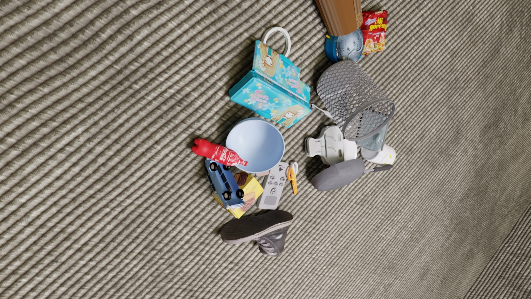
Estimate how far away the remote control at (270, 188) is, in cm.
113.6
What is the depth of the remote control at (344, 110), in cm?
123.0
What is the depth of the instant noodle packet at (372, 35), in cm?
118.7
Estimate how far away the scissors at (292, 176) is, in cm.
118.3
